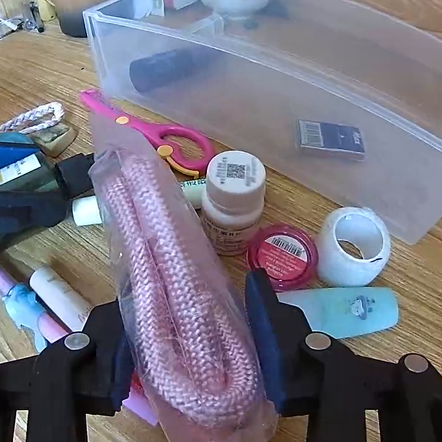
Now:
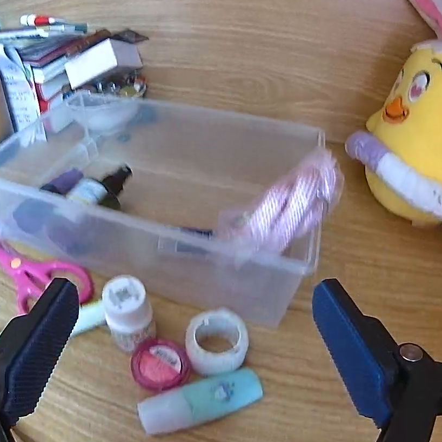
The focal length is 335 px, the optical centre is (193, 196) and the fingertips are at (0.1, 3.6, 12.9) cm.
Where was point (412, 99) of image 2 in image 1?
out of view
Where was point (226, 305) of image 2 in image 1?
[369, 206]
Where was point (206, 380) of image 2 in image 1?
[337, 289]
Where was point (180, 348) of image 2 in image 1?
[310, 243]
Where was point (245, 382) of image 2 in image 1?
[384, 302]
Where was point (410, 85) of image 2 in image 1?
out of view
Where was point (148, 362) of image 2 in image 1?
[267, 253]
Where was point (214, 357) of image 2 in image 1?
[352, 262]
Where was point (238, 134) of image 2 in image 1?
[388, 38]
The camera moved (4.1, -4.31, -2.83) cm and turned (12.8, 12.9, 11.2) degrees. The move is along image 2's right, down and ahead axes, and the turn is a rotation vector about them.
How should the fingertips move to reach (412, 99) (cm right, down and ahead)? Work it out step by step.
Same point in image 1: out of view, so can't triangulate
Depth ≈ 23.4 cm
Right of the camera ≈ 18.9 cm
Down from the camera ≈ -8.4 cm
Offset = (right, down, depth) − fingertips = (18.9, -8.4, 23.4) − (0.1, 3.6, 12.9) = (18.8, -12.0, 10.5) cm
Between the fingers? no
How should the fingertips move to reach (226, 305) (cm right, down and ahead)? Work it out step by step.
Same point in image 1: (369, 206)
Lens distortion: too large to triangulate
Depth ≈ 21.1 cm
Right of the camera ≈ 2.2 cm
Down from the camera ≈ 7.2 cm
Offset = (right, down, depth) − fingertips = (2.2, 7.2, 21.1) − (0.1, 3.6, 12.9) = (2.1, 3.6, 8.2) cm
Between the fingers? no
